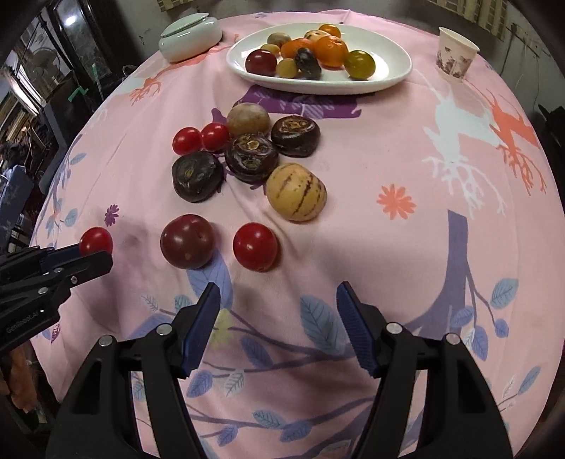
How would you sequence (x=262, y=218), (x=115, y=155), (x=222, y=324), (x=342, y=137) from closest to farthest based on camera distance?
(x=222, y=324) < (x=262, y=218) < (x=342, y=137) < (x=115, y=155)

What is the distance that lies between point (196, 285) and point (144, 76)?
1.563 feet

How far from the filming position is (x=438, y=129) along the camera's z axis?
0.172 metres

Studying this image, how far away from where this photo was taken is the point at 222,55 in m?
0.282

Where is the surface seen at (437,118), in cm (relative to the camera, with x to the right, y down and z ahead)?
(18.3, -13.1, 17.8)

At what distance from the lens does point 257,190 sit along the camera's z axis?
0.173 metres

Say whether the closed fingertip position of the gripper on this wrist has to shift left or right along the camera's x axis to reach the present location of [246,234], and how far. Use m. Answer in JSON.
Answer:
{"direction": "left", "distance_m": 0.022}

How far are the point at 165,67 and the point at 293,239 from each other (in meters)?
0.466

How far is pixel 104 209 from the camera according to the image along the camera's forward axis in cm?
19.8

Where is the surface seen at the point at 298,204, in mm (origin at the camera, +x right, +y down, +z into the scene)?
(11, -16, 132)

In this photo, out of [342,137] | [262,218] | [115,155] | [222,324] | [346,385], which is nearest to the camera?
[346,385]

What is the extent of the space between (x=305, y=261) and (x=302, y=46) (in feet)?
0.856

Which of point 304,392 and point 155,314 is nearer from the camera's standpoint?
point 304,392

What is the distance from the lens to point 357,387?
0.112 meters

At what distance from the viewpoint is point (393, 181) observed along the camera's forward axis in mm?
161

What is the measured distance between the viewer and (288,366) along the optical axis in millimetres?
125

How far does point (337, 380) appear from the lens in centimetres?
11.7

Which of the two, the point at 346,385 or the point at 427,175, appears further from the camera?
the point at 427,175

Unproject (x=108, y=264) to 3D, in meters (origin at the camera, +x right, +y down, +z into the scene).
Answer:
(-0.129, 0.026, 0.124)

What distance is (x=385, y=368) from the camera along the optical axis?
0.193ft

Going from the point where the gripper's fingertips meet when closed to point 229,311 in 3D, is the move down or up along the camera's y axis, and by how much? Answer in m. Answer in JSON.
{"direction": "down", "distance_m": 0.021}

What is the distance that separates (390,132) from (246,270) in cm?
18.4

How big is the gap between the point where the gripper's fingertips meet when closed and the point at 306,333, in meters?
0.035

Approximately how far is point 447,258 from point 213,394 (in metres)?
0.207

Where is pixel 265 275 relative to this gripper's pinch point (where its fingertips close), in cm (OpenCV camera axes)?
(-1.1, -0.5, 2.0)

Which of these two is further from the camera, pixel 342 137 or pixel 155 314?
pixel 342 137

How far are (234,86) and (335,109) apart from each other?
0.141 m
